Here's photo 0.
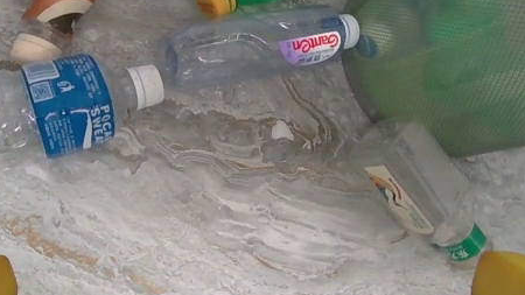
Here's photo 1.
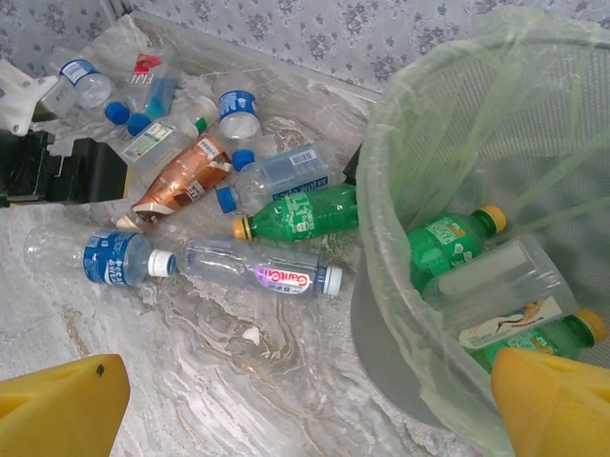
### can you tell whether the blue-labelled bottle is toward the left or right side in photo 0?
Left.

